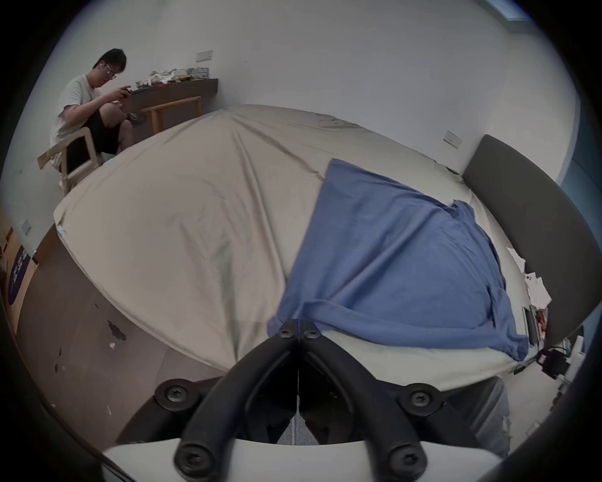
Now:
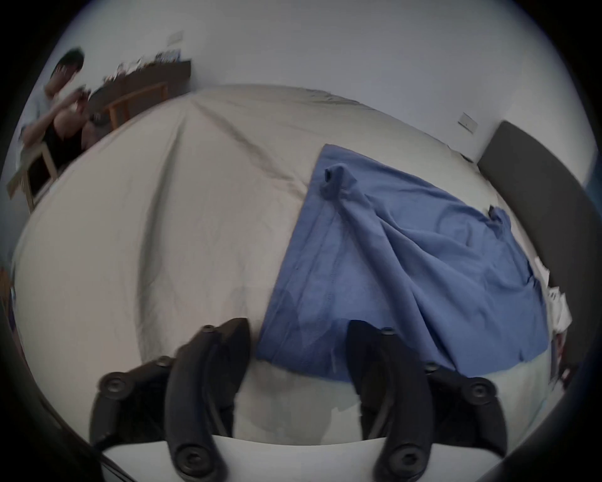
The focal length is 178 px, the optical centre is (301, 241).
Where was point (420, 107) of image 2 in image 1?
[410, 128]
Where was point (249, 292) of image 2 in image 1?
[307, 205]
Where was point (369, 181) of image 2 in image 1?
[356, 177]
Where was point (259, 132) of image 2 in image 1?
[294, 148]
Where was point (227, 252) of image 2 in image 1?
[295, 194]
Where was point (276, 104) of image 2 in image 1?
[297, 128]
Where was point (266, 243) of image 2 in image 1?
[310, 193]
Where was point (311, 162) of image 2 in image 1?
[325, 167]
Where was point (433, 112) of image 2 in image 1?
[420, 132]
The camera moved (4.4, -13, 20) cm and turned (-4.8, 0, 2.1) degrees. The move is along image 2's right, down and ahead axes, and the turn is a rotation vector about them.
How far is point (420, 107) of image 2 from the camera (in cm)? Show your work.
Match in image 1: (410, 128)
Lens distortion: too large to triangulate
Estimated depth ≈ 75.1 cm
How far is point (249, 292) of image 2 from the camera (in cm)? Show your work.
Match in image 1: (307, 205)
Lens distortion: small
With the camera's turn undone = (307, 205) rotated by (4.8, 0, -2.1) degrees = (305, 189)
Parallax in y = 189 - 292 = -103 px
Pixels from centre = 189 - 241 = -52 px
Depth = (focal length × move down - pixels from centre × move ahead) / parallax = (178 × (-13) - (-52) × 20) / (-103) = (-2314 - (-1040)) / (-103) = -1274 / (-103) = 12.4 cm
